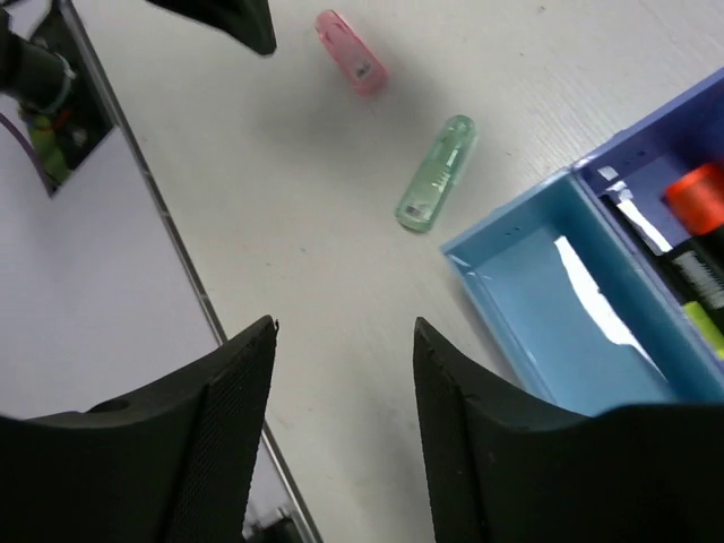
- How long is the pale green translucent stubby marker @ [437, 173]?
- Approximately 87mm
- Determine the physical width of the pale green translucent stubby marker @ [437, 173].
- Approximately 27mm
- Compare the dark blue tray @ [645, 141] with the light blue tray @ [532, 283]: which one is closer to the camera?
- The dark blue tray
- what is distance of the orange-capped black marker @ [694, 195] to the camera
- Approximately 238mm
